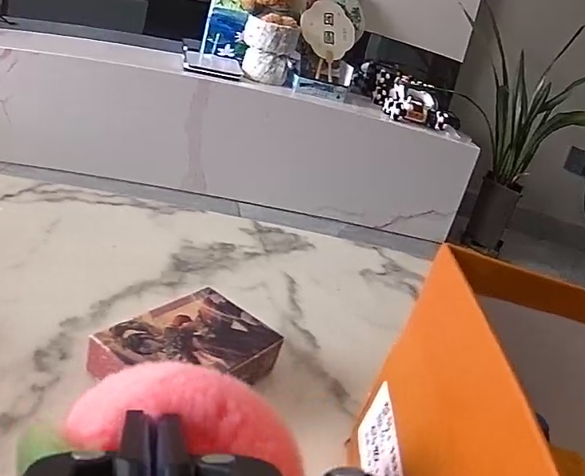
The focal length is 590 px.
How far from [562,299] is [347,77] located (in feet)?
4.52

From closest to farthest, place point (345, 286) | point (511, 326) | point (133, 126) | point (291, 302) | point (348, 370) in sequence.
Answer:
point (511, 326) < point (348, 370) < point (291, 302) < point (345, 286) < point (133, 126)

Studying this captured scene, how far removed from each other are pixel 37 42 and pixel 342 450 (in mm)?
1397

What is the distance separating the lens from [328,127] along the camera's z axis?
1484mm

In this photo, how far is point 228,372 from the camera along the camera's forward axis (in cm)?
27.3

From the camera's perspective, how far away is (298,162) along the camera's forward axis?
1514mm

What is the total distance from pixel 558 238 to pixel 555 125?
672 millimetres

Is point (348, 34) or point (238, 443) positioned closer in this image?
point (238, 443)

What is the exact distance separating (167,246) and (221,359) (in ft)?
0.48

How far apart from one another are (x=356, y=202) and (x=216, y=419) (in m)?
1.47

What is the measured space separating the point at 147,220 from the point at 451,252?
262 mm

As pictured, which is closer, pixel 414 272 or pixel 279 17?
pixel 414 272

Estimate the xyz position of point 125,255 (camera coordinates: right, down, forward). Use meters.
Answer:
(-0.109, 0.011, 0.382)

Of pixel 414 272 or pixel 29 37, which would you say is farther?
pixel 29 37

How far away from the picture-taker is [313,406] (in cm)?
30.5

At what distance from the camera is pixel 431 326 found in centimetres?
23.0

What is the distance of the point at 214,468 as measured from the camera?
9.9 centimetres

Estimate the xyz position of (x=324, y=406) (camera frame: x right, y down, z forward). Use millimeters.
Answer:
(19, 88, 308)

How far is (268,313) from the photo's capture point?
37.0 centimetres

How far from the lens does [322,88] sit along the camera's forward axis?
1.52m

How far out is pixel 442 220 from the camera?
1.66 metres

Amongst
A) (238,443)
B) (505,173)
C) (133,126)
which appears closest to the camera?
(238,443)

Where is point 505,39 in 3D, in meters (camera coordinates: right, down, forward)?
(0.693, -0.618, 1.739)
